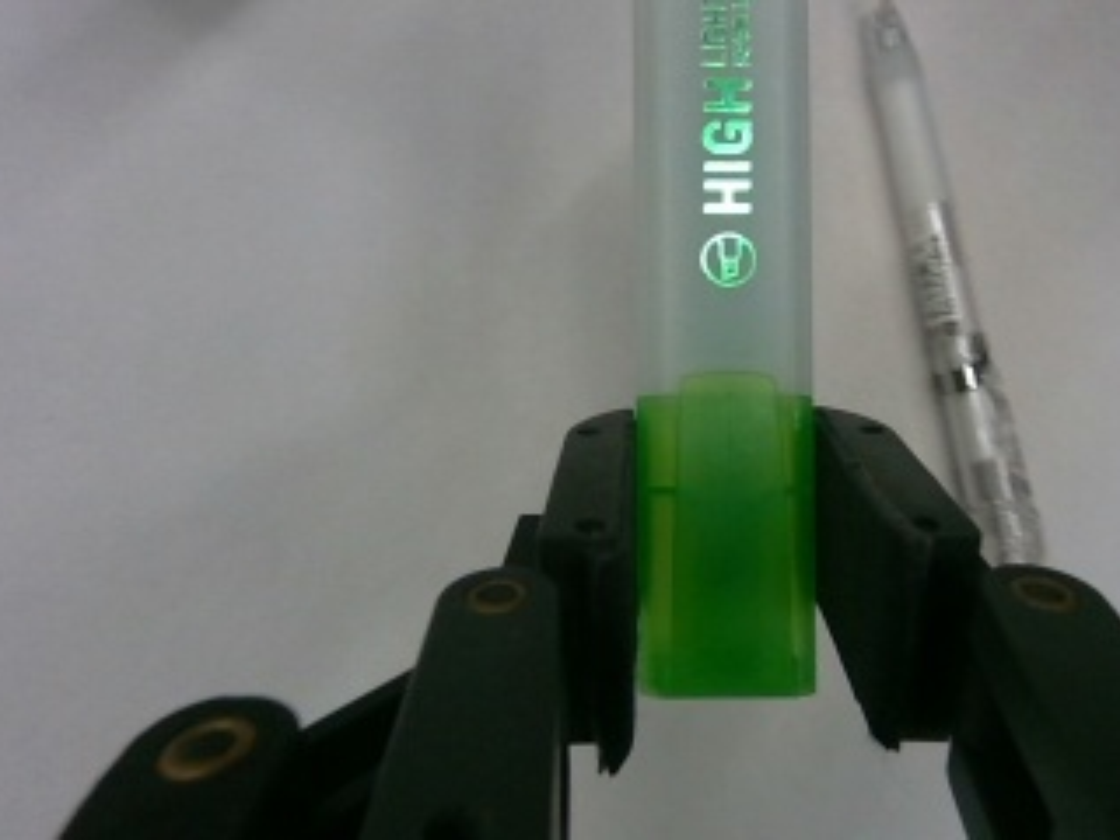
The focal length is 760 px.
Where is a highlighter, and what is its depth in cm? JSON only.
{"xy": [726, 351], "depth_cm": 8.5}
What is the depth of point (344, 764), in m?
0.06
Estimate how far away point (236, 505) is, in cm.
14.0
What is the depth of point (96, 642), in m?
0.13
